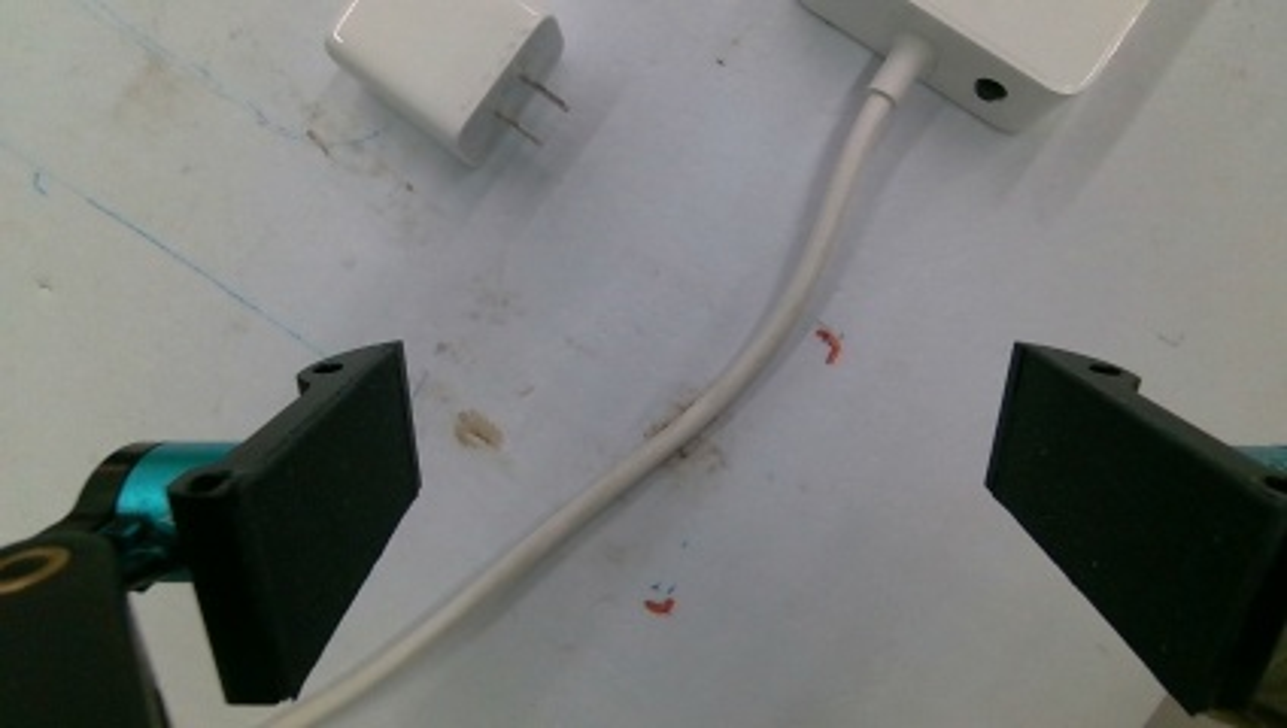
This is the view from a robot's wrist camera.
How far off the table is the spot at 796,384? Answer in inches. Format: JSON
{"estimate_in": 0.0}
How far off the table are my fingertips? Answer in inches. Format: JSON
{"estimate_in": 3.6}
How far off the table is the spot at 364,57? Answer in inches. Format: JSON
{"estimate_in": 1.0}
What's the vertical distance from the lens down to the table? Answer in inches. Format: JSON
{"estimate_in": 8.1}
